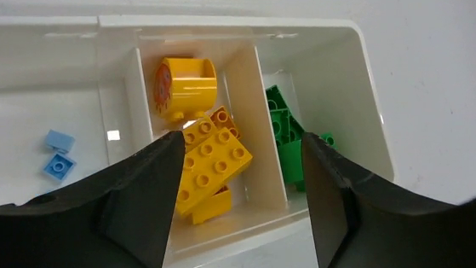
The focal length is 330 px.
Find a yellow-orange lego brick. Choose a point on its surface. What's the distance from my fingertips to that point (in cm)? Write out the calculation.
Where the fingertips would meet: at (246, 139), depth: about 14.9 cm
Yellow-orange lego brick: at (211, 164), depth: about 23.2 cm
Ahead = object depth - fingertip depth = 23.2 - 14.9 = 8.3 cm
Right of the fingertips: about -2.8 cm
Down from the fingertips: about 2.6 cm
Straight-line distance = sqrt(ahead^2 + right^2 + down^2) = sqrt(8.3^2 + (-2.8)^2 + 2.6^2) = 9.1 cm
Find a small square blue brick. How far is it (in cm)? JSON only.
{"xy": [58, 141], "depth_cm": 22.3}
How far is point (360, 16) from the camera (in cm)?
42.1
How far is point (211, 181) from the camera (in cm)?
22.6
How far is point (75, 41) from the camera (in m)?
0.188
